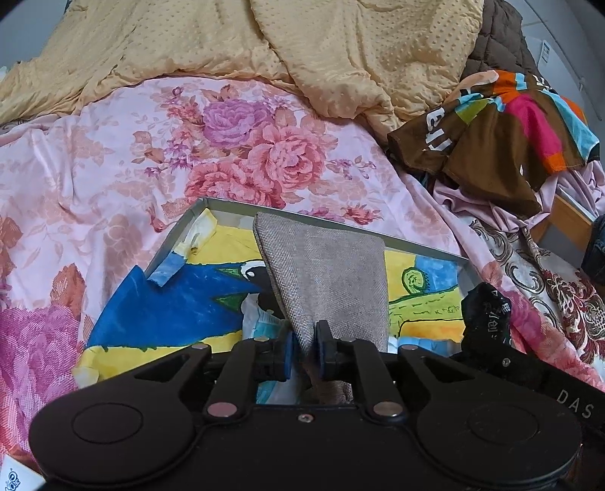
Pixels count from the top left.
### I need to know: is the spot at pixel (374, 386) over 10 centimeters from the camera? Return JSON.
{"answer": false}

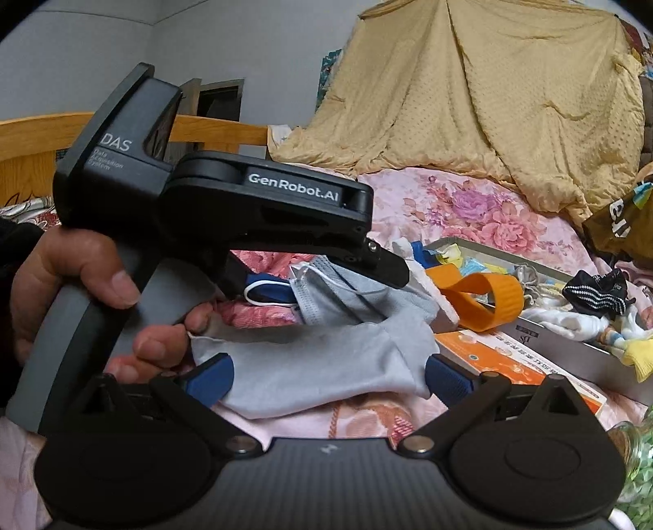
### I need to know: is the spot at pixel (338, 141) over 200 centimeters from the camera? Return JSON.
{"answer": false}

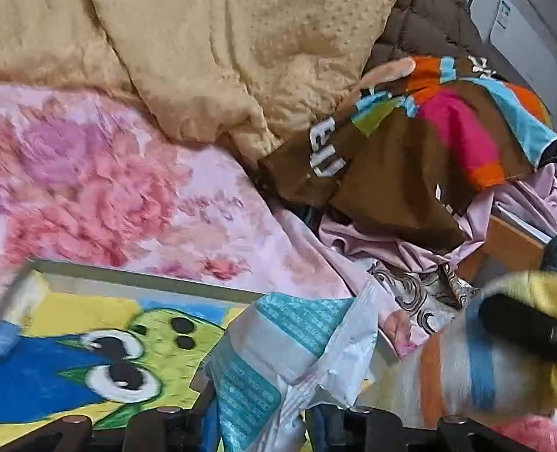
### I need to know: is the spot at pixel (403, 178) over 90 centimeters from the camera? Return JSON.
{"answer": false}

